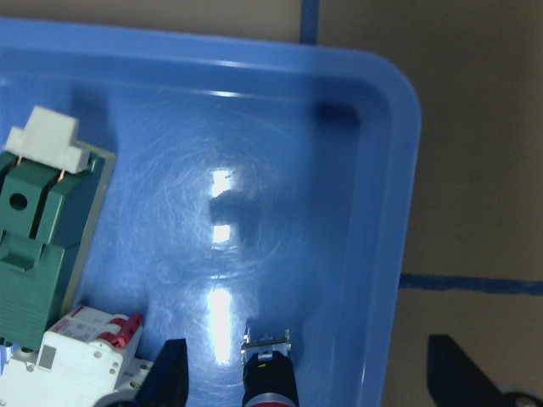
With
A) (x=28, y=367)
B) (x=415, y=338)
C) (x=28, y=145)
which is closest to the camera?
(x=28, y=145)

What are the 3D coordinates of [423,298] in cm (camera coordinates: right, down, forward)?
(8.9, 5.7, 23.4)

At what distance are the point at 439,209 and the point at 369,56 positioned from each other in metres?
0.095

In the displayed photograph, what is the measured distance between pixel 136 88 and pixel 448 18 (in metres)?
0.166

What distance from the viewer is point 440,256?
229 millimetres

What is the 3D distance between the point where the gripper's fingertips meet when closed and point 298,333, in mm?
76

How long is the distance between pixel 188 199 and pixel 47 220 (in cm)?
6.8

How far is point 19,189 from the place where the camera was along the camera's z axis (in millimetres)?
175

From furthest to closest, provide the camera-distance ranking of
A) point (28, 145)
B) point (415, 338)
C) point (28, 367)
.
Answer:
point (415, 338) > point (28, 367) > point (28, 145)

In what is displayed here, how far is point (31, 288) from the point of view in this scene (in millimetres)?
196

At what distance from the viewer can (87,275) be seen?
0.227 meters

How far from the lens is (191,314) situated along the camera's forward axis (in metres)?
0.231

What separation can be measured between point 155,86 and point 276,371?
6.62 inches

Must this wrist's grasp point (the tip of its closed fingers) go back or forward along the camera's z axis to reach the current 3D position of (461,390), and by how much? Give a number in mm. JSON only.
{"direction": "back", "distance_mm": 43}

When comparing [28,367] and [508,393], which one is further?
[508,393]

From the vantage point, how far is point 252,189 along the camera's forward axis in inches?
8.51

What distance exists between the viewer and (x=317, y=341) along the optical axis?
0.234 metres

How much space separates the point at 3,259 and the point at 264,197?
0.434 ft

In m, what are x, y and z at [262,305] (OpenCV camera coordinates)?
(-0.007, 0.060, 0.230)

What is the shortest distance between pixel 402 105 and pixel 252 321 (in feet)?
0.480

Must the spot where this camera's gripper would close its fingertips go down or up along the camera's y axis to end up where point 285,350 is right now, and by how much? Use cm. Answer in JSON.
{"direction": "down", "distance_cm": 2.9}

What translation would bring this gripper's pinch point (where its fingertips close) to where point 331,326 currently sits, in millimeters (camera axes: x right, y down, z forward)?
(21, 15, 72)

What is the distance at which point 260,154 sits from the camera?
21.3 cm

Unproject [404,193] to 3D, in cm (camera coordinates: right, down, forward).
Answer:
(6.7, -0.5, 20.2)

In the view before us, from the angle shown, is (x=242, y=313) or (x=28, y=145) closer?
(x=28, y=145)

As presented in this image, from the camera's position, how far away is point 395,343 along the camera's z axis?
239 millimetres

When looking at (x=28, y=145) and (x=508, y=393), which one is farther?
(x=508, y=393)
